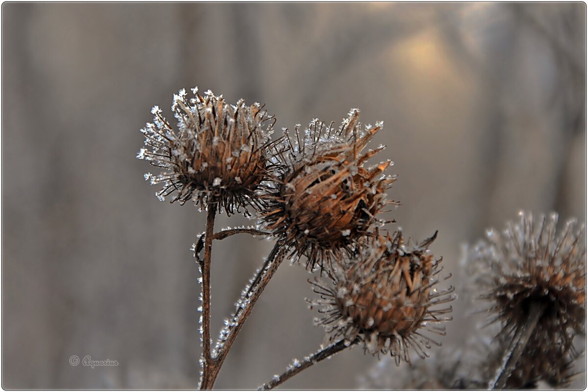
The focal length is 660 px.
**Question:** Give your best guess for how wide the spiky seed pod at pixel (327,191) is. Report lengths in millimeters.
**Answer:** 21 millimeters.

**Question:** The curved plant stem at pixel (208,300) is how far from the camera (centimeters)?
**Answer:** 11 centimeters.

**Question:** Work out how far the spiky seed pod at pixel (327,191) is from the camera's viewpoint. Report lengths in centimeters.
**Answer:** 11 centimeters.

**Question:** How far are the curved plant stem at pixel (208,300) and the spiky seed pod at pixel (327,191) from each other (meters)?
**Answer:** 0.03 meters.

